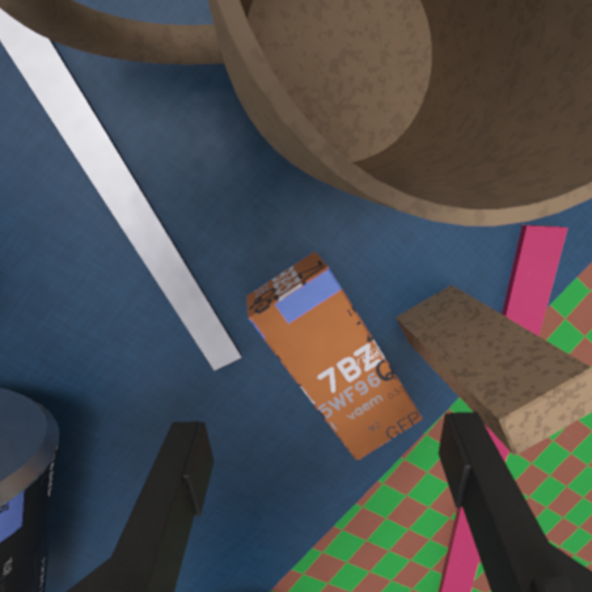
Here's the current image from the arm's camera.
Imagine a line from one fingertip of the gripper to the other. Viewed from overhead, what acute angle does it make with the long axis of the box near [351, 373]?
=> 61 deg
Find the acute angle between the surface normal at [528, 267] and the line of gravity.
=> 0 deg
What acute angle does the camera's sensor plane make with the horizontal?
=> 20 deg
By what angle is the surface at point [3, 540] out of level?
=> 58 deg
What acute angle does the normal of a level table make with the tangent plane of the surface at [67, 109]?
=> 90 deg
